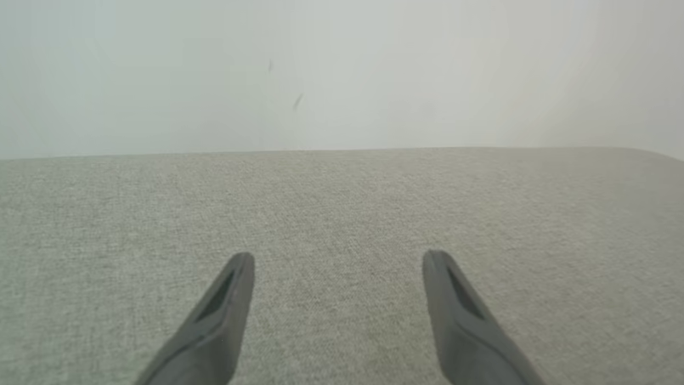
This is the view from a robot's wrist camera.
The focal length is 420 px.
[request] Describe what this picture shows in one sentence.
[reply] Two dark gripper fingers reach in from the bottom over a plain, speckled grey surface, with a pale wall with a couple of small marks behind it.
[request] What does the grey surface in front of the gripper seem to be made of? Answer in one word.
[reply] Fabric
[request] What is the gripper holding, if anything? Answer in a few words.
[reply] Nothing, it's empty
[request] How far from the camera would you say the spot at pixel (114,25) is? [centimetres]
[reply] 37.1
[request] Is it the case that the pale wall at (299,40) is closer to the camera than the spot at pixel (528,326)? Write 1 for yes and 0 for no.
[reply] 0
